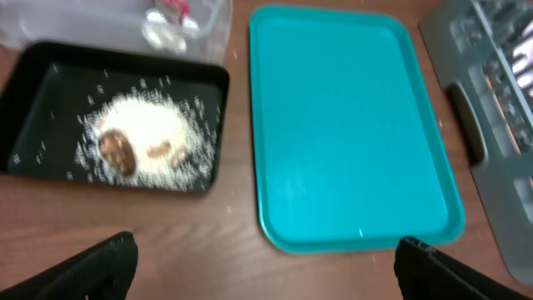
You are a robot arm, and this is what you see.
Before approaching the black tray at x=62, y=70, how far must I move horizontally and vertically to be lined up?
Answer:
12 inches left, 0 inches up
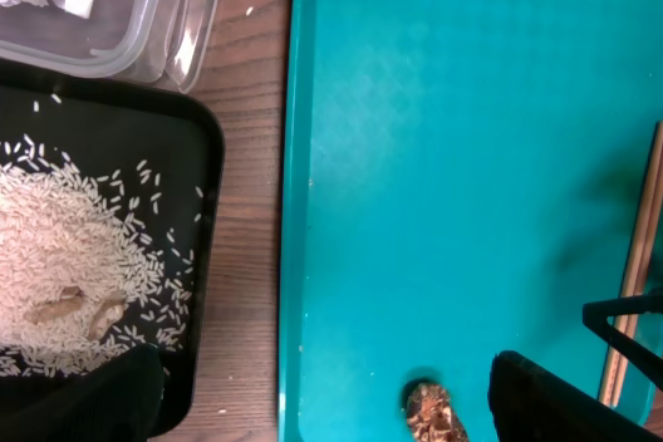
Before approaching the black tray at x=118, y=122, how far must I move horizontally and vertically to be lined up?
Answer:
5 inches left, 1 inch up
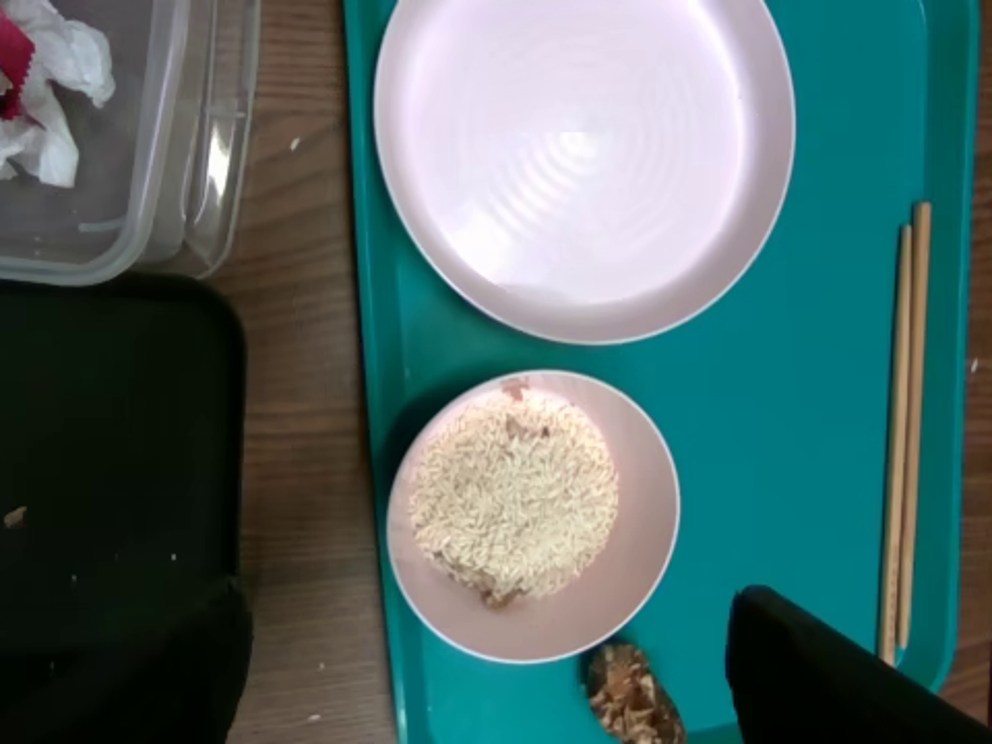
Before approaching the white bowl at x=538, y=631, how far must I move horizontally and vertically to be lined up?
Answer:
1 inch right, 6 inches down
